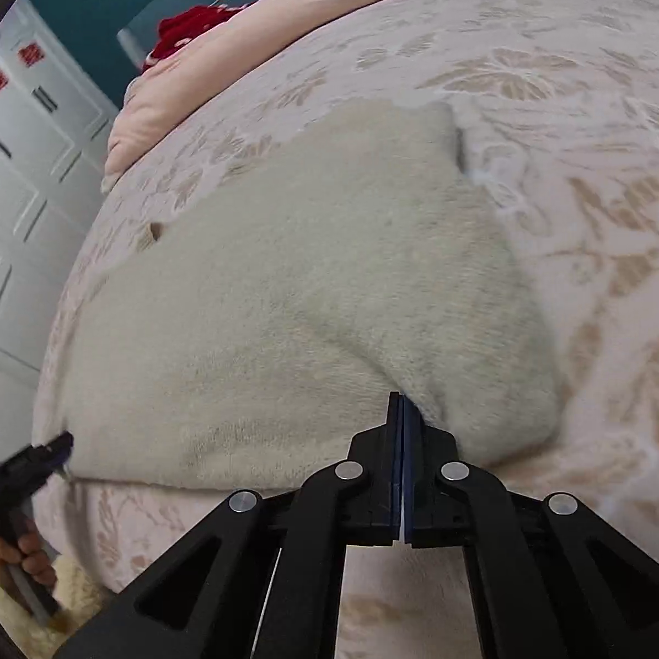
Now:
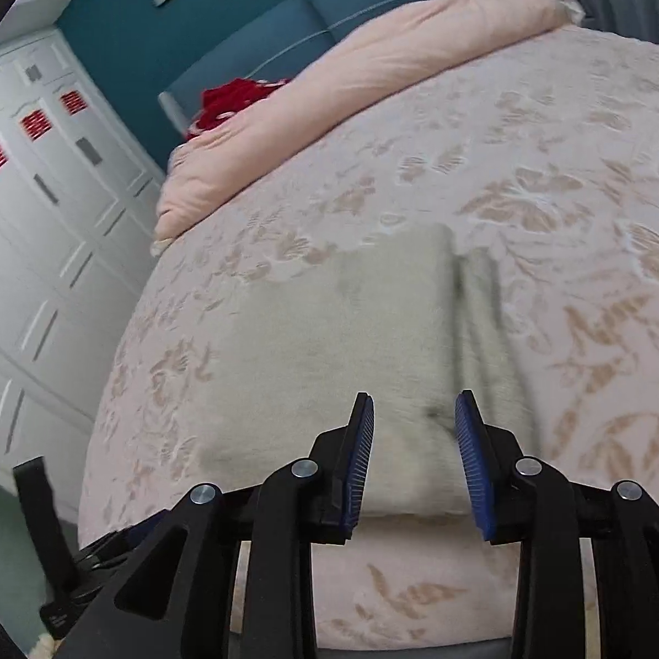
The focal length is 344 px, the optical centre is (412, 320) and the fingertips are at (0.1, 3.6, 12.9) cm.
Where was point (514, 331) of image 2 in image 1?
[494, 205]
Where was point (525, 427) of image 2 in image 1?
[523, 340]
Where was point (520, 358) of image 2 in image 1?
[508, 240]
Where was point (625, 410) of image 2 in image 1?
out of view
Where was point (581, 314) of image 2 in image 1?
[592, 187]
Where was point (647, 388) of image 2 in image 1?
out of view
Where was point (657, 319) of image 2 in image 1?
out of view
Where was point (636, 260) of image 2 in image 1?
[657, 138]
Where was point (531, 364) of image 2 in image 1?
[524, 249]
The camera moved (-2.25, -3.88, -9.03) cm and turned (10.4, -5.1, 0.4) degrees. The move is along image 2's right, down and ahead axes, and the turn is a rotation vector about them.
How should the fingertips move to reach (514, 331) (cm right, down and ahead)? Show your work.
Match in image 1: (494, 205)
Lens distortion: too large to triangulate
Estimated depth ≈ 26.7 cm
Right of the camera ≈ 8.2 cm
Down from the camera ≈ 0.9 cm
From the fingertips = (right, down, depth) − fingertips = (8.2, 0.9, 26.7) − (0.1, 3.6, 12.9) = (8.1, -2.7, 13.8) cm
Would closing now pinch that exact spot? no
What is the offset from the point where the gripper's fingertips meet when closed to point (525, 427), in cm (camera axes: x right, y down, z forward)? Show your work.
Match in image 1: (523, 340)
Lens distortion: too large to triangulate
Estimated depth ≈ 21.4 cm
Right of the camera ≈ 7.6 cm
Down from the camera ≈ 7.2 cm
From the fingertips = (right, down, depth) − fingertips = (7.6, 7.2, 21.4) − (0.1, 3.6, 12.9) = (7.5, 3.6, 8.5) cm
Would closing now pinch that exact spot? no
